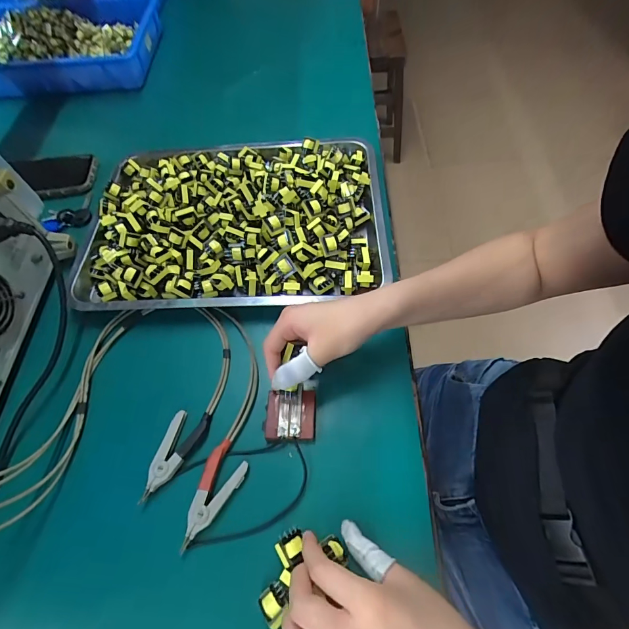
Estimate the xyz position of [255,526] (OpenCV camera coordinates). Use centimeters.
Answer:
(-5.4, 19.3, 33.5)

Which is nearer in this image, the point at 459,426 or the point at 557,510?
the point at 557,510

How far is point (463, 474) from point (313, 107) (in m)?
1.021

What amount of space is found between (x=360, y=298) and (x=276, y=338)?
9.1 centimetres

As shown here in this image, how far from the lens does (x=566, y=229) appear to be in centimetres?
34.1

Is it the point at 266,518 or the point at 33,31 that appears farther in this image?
the point at 33,31

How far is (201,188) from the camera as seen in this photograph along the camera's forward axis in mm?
501

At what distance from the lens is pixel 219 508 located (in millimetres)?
335

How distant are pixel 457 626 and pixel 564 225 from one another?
1.112ft

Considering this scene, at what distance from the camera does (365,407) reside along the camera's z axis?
0.386 meters

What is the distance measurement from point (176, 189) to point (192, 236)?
8.6 centimetres

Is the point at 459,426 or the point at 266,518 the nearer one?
the point at 266,518

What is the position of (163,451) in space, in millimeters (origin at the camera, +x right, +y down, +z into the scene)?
(-149, 135, 363)

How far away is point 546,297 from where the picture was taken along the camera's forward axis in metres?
0.421

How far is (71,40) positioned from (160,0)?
0.333m

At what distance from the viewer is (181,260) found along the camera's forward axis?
1.524 feet

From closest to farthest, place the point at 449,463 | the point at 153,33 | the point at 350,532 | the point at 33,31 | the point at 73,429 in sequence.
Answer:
the point at 350,532
the point at 73,429
the point at 449,463
the point at 33,31
the point at 153,33

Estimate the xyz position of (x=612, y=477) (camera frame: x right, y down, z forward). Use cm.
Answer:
(25.0, 13.6, 31.0)

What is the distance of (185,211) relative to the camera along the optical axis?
479 millimetres

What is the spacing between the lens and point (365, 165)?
1.753 feet

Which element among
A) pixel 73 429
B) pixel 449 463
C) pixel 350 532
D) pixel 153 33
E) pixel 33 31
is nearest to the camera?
pixel 350 532

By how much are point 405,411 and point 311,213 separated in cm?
25.4

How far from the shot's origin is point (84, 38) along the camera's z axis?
0.699 meters
